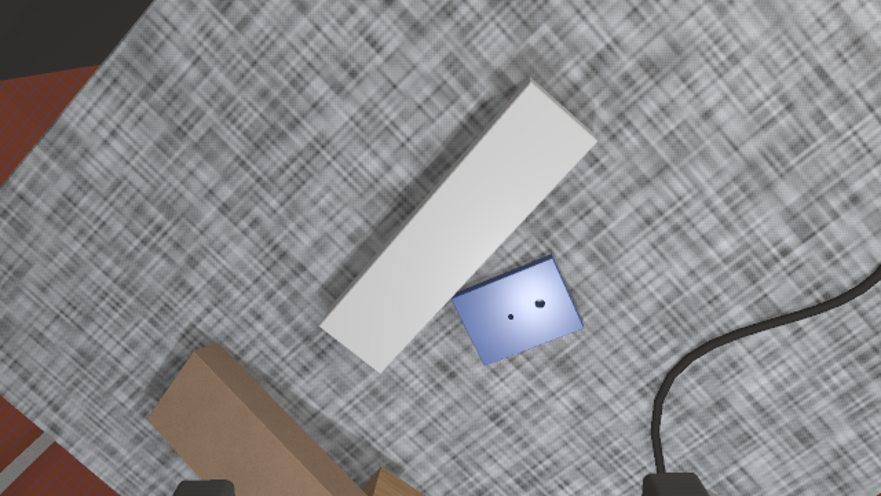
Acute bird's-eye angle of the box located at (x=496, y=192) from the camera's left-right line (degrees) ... 50
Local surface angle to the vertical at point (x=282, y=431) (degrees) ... 1
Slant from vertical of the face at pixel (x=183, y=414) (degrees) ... 71
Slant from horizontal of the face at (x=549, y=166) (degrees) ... 0
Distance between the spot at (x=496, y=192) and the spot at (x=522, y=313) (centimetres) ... 10
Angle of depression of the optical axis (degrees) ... 70
